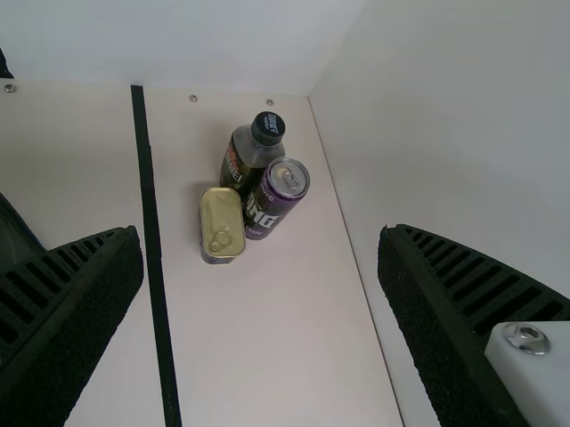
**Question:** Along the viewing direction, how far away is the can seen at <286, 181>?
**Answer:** roughly 413 millimetres

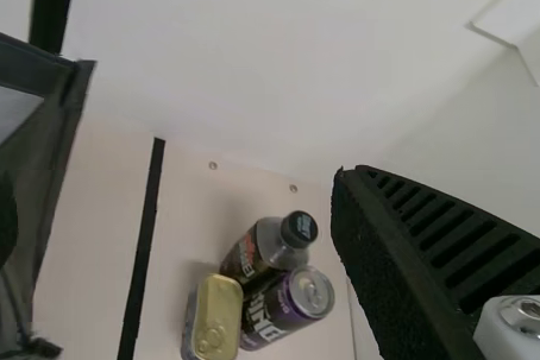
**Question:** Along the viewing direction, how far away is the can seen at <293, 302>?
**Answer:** roughly 470 millimetres

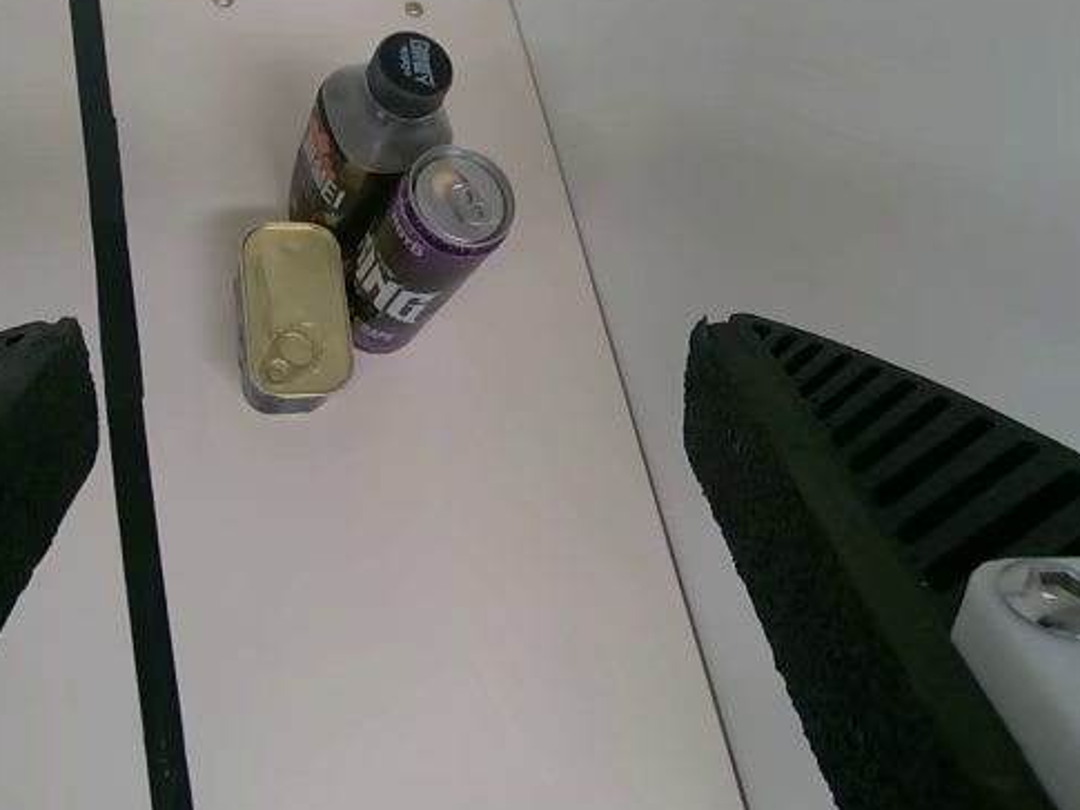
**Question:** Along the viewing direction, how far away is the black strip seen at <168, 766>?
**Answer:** roughly 410 millimetres

